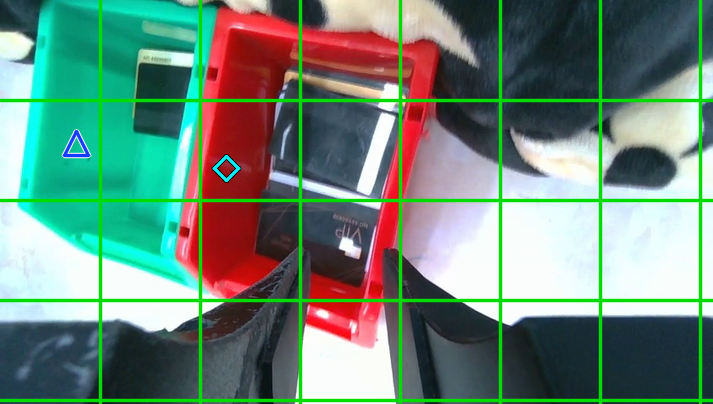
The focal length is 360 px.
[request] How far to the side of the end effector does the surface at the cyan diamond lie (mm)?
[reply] 74 millimeters to the left, more or less.
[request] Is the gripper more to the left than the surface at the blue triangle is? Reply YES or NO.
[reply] NO
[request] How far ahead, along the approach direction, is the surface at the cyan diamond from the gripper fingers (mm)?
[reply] 77 millimeters in the pointing direction.
